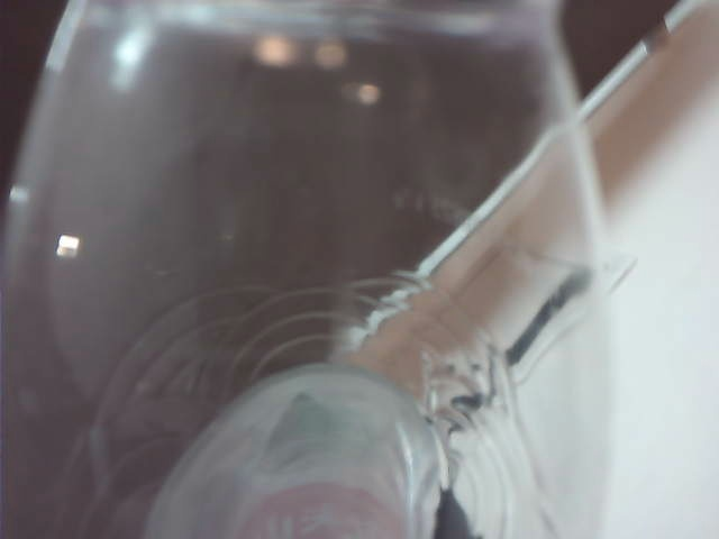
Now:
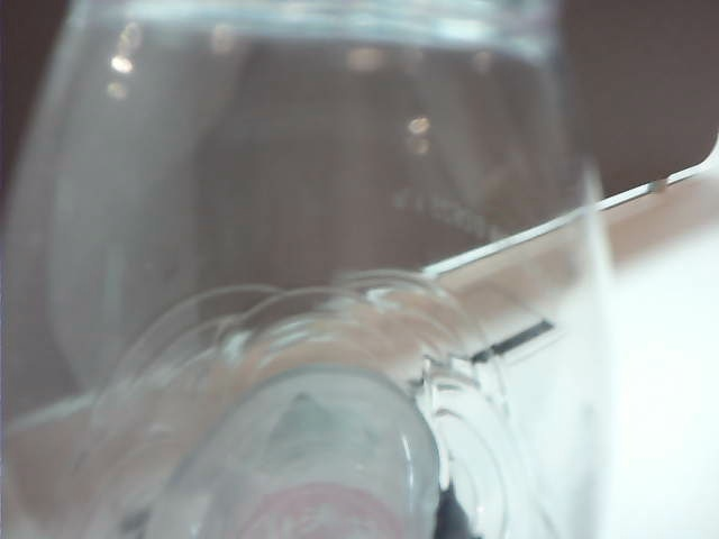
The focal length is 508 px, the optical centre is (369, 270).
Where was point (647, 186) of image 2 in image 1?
[644, 47]
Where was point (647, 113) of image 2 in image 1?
out of view
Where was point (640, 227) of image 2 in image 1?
[657, 101]
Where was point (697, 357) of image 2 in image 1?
out of view
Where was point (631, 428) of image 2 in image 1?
out of view
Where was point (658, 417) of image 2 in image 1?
out of view
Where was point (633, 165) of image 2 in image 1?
[617, 36]
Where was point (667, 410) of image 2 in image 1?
out of view
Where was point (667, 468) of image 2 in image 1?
out of view
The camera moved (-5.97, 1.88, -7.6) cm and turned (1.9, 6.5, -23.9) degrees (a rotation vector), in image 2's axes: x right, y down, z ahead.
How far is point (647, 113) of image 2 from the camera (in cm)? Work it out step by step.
Same point in image 1: out of view, so can't triangulate
Estimated depth ~ 56.6 cm
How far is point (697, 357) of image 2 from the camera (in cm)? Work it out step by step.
Same point in image 1: out of view, so can't triangulate
Estimated depth ~ 39.7 cm
